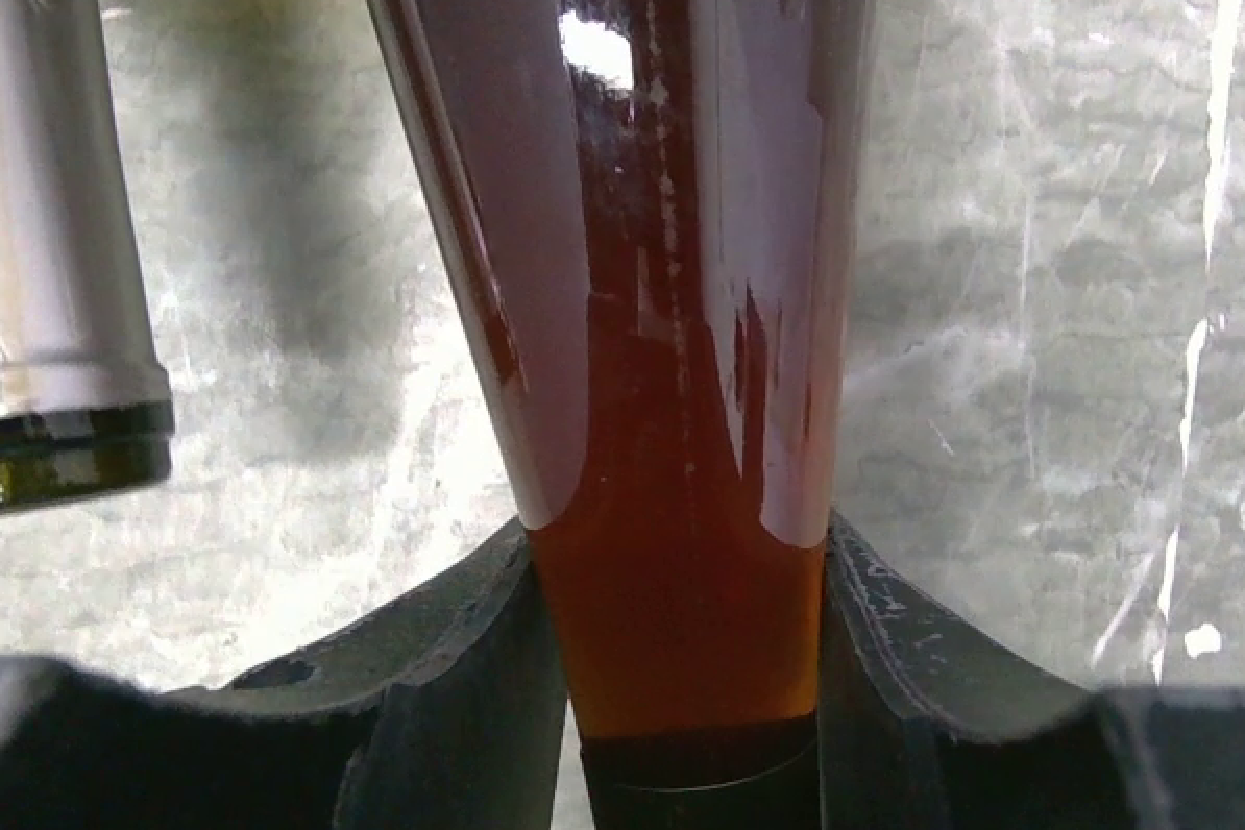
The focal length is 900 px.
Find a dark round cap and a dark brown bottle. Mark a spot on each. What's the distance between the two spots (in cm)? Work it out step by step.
Dark round cap: at (17, 464), depth ~ 10.0 cm
Dark brown bottle: at (626, 38), depth ~ 9.0 cm
Difference across the image ~ 8.2 cm
Depth difference = 10.0 - 9.0 = 1.0 cm
Distance = sqrt(difference across the image**2 + depth difference**2) = sqrt(8.2**2 + 1.0**2) = 8.3 cm
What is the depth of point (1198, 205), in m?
0.172
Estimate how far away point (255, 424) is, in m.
0.165
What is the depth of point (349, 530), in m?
0.167
